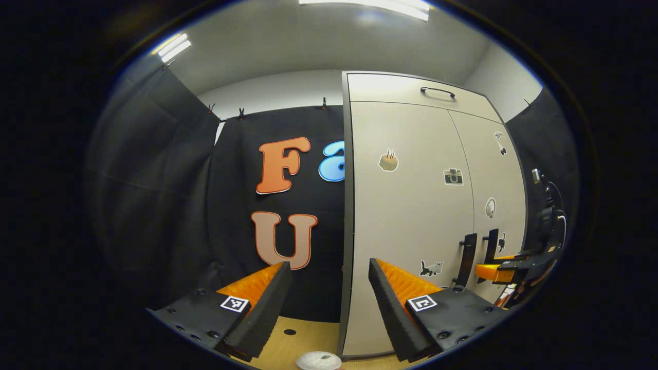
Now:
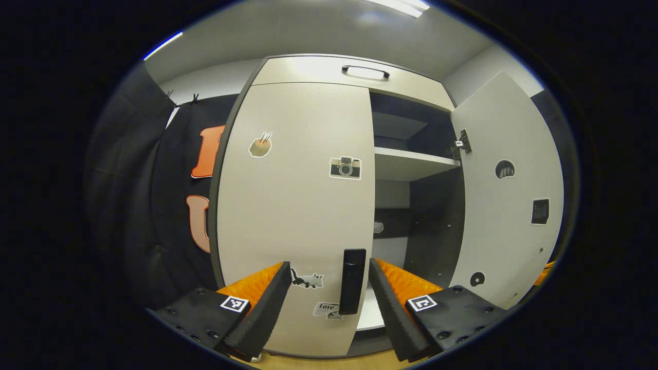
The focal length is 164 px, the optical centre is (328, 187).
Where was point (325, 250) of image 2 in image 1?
[446, 242]
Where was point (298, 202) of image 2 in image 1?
[428, 206]
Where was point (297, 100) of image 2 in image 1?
[403, 120]
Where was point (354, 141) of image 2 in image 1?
[454, 155]
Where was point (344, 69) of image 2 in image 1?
[422, 90]
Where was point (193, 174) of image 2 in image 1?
[258, 190]
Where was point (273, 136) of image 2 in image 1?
[396, 152]
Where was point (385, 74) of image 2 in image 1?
[451, 94]
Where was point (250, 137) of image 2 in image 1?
[375, 153]
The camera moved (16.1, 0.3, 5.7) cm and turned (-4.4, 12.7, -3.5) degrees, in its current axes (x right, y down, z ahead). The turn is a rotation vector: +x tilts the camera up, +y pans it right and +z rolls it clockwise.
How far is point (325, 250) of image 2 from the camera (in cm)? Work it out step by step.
Match in image 1: (446, 242)
Lens distortion: too large to triangulate
Depth: about 22.5 cm
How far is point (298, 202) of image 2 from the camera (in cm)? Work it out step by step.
Match in image 1: (428, 206)
Lens distortion: too large to triangulate
Depth: about 23.4 cm
